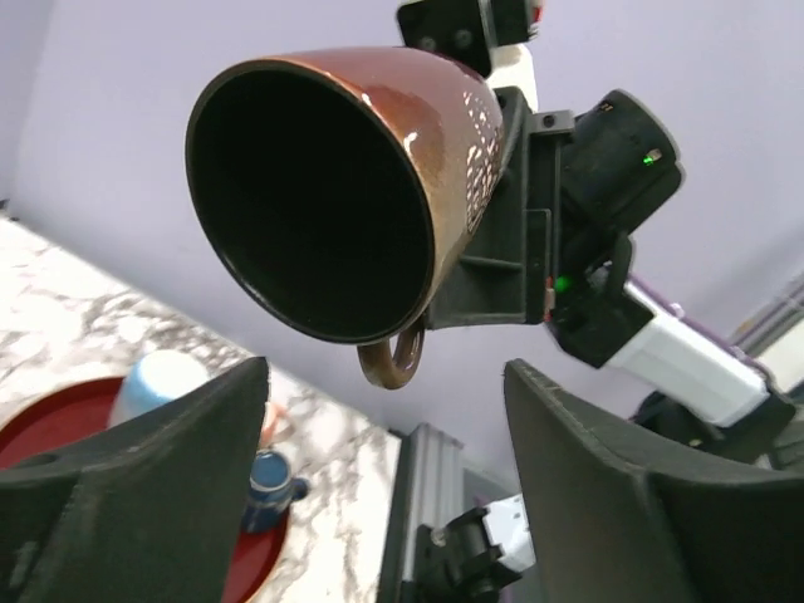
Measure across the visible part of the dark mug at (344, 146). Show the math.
True span ~ 6.8 cm
Endpoints: (272, 314), (387, 48)
Span in the image = sqrt((387 - 272)**2 + (314 - 48)**2) = 290 px
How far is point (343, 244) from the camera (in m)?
0.146
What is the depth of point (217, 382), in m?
0.119
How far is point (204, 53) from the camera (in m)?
0.629
